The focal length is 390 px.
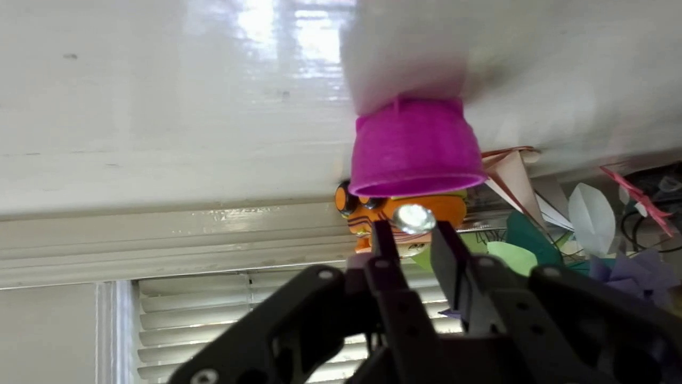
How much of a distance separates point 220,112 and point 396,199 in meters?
0.167

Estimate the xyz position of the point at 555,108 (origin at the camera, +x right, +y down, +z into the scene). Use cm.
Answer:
(10.0, -4.1, 18.4)

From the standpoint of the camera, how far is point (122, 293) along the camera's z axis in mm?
448

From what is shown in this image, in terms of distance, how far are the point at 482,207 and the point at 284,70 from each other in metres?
0.274

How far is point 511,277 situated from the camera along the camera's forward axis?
0.391ft

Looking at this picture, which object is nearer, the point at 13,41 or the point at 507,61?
the point at 13,41

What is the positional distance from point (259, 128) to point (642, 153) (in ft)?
1.042

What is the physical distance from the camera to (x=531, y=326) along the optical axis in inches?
3.56

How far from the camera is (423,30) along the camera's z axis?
10.6cm

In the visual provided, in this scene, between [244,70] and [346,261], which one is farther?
[346,261]

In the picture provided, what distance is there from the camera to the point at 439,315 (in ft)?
1.603

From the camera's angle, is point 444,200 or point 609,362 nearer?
point 609,362

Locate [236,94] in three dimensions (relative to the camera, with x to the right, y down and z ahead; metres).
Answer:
(-0.038, -0.036, 0.140)

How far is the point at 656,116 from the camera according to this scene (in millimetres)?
211

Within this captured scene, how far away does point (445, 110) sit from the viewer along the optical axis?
0.522 feet

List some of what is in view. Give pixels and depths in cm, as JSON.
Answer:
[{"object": "orange striped toy", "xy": [441, 209], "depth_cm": 29.8}, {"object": "magenta cup", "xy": [417, 146], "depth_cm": 14.8}]

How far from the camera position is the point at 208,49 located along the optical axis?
4.26 inches

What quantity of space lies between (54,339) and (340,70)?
46.6cm
